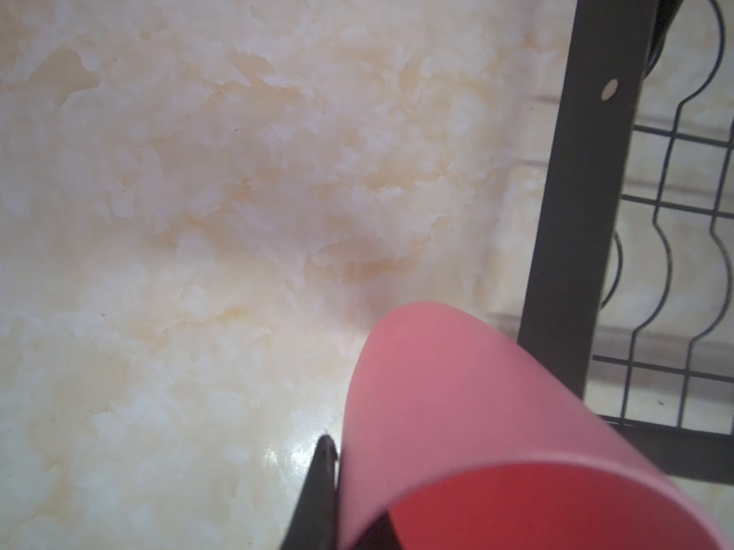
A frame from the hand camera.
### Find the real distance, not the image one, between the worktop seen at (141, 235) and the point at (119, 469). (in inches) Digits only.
5.5

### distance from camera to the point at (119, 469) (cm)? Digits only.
19.1

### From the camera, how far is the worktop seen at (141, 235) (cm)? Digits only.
18.6

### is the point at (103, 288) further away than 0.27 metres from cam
No.

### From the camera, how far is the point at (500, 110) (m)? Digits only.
0.211

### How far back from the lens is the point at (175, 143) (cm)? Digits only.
18.7

